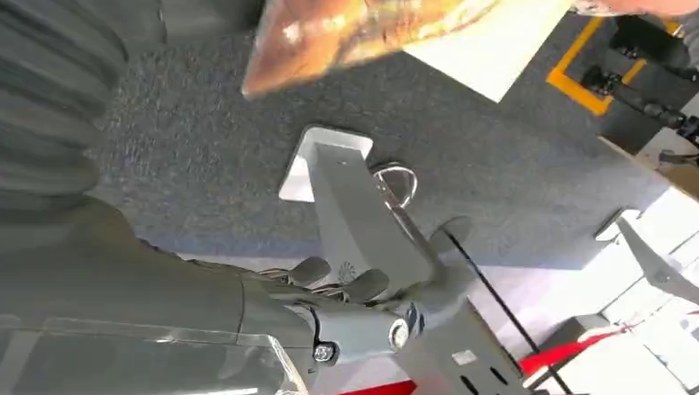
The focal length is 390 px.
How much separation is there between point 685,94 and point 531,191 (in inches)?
40.93

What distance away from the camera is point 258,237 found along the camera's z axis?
1.603 metres

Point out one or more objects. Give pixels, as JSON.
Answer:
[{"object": "card", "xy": [374, 19]}]

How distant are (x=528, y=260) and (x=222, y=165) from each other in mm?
2337

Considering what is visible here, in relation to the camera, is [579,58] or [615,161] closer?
[579,58]

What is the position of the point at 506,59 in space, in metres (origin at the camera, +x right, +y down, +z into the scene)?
(0.197, -0.173, 0.481)

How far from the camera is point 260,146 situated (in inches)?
52.51

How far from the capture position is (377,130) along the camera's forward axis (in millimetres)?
1486

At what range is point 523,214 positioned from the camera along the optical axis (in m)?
2.326

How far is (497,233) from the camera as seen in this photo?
7.730 feet

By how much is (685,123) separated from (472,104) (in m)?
0.836

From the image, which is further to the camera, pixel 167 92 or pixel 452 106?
pixel 452 106

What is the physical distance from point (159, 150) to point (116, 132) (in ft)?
0.411

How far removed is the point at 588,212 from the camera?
265.7cm

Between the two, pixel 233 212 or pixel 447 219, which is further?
pixel 447 219

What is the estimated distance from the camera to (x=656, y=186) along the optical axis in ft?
9.279

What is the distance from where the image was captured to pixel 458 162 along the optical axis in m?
1.787

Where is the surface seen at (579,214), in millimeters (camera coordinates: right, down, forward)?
(1580, 118, 2620)
